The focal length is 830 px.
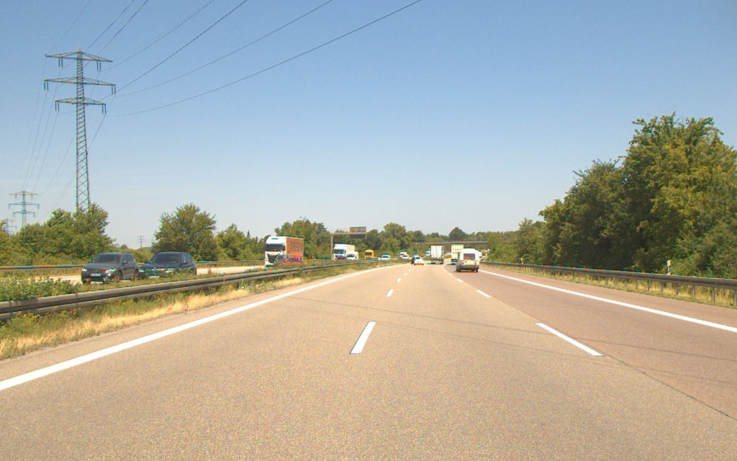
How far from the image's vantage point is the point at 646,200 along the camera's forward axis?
165ft

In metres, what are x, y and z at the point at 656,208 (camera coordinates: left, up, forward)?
(-16.33, 1.17, 46.18)

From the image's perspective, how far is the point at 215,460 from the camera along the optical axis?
20.0ft

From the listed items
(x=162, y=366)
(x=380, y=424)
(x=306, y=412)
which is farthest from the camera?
(x=162, y=366)

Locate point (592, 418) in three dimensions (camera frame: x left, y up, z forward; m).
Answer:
(-2.09, -1.67, 7.59)

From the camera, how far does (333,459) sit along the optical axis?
6070 millimetres

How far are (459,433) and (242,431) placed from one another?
185cm

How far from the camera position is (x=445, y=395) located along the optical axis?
29.6ft

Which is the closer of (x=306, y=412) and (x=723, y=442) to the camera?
(x=723, y=442)

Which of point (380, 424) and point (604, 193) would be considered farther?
point (604, 193)

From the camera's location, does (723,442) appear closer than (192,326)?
Yes

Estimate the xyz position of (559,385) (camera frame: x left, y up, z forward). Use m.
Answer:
(-2.22, -1.71, 9.44)

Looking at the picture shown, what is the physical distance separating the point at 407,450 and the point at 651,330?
11.2m

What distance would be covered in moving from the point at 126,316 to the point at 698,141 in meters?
36.5

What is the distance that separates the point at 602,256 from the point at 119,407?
189 ft

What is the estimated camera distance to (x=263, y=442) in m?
6.67

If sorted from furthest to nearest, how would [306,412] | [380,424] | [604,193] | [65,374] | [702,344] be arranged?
[604,193], [702,344], [65,374], [306,412], [380,424]

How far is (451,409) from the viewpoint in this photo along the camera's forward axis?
7.98 metres

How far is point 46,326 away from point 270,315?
593 centimetres

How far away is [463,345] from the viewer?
13.8m

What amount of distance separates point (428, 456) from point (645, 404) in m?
3.05

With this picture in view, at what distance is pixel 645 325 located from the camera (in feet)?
56.3

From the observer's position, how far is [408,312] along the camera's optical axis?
70.2ft
